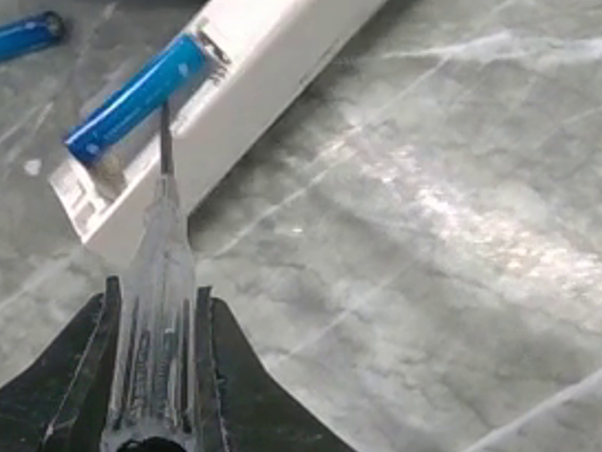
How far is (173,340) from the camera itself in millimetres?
126

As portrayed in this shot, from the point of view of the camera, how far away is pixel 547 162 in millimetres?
199

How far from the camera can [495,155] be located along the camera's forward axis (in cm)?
20.4

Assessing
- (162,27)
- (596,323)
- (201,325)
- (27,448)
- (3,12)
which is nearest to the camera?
(27,448)

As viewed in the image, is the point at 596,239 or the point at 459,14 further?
the point at 459,14

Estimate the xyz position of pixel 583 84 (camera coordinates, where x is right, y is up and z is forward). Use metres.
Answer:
(0.062, 0.031, 0.200)

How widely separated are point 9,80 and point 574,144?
0.181 m

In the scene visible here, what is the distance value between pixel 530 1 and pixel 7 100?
0.546 ft

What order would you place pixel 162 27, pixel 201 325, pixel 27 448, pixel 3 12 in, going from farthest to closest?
1. pixel 3 12
2. pixel 162 27
3. pixel 201 325
4. pixel 27 448

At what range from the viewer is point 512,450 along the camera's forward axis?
0.186m

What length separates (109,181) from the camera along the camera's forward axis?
8.68 inches

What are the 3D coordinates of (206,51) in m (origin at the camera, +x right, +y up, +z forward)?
(-0.024, 0.044, 0.216)

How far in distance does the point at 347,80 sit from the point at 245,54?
0.029 metres

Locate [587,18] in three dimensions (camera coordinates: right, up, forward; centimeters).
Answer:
(6.4, 4.7, 20.3)

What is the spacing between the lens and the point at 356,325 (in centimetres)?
20.8

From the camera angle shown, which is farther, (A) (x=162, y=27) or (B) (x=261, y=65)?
(A) (x=162, y=27)

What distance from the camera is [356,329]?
207 millimetres

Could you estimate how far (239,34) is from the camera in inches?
8.43

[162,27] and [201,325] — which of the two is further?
[162,27]

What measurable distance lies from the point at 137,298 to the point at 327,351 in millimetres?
80

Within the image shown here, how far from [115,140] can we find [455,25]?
89 millimetres

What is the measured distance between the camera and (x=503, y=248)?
198mm

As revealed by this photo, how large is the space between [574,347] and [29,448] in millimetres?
133
